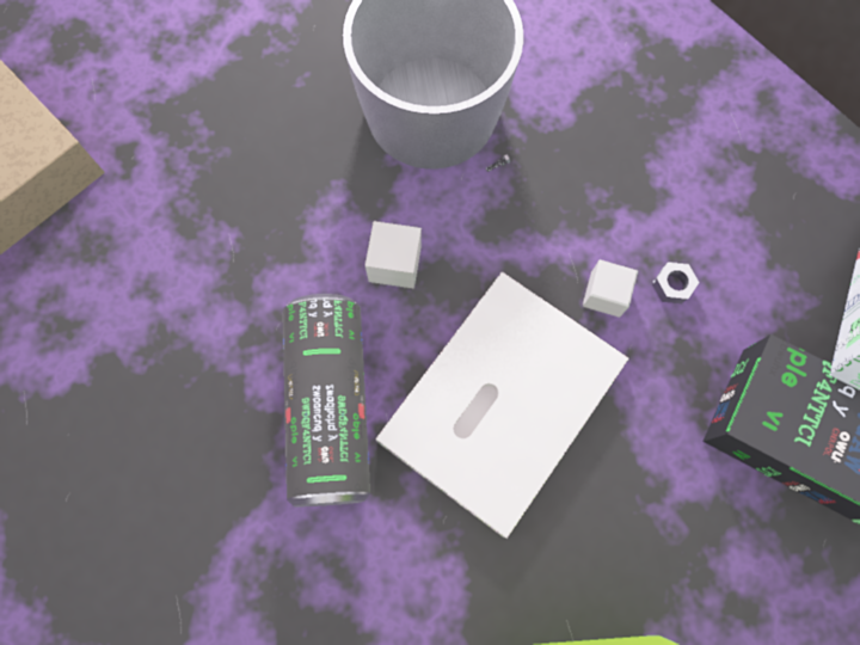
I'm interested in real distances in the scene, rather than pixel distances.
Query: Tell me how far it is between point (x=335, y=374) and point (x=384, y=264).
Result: 8.8 cm
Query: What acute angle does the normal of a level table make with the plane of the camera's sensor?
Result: 74 degrees
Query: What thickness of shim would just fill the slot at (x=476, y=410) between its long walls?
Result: 1.4 cm
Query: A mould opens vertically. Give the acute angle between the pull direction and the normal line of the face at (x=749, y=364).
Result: 90 degrees
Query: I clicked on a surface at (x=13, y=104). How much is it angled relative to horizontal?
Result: 0 degrees
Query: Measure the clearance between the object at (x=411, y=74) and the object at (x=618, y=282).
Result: 12.4 cm
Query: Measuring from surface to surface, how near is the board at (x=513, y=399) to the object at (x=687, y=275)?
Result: 5.6 cm
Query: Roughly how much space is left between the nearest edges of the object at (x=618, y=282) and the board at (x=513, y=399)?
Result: 1.8 cm
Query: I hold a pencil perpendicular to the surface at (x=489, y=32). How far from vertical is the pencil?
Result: 85 degrees
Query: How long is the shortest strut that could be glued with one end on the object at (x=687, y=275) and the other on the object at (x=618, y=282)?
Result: 1.8 cm
